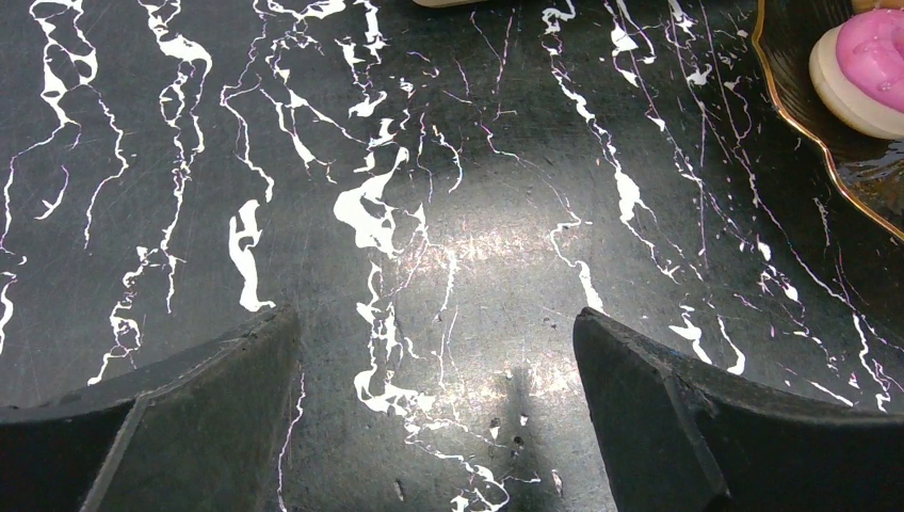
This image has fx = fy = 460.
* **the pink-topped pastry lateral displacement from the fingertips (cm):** right 20.5
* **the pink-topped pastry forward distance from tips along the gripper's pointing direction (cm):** 13.9
